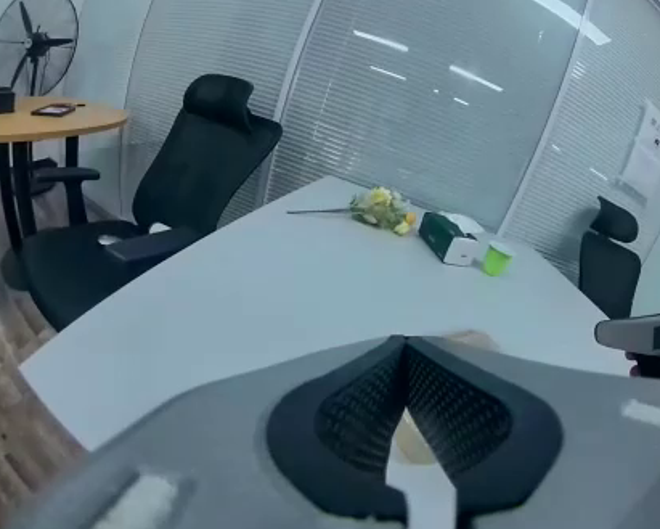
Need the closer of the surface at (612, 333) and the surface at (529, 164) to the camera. the surface at (612, 333)
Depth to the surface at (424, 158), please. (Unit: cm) 83.8 centimetres
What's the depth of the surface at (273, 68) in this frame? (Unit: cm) 82.7 centimetres
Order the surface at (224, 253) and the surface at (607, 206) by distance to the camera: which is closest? the surface at (224, 253)
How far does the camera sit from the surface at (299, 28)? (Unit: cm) 72.5 centimetres
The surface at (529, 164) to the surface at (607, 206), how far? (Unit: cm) 43.0 centimetres
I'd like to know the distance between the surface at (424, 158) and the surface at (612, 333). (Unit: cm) 88.4 centimetres
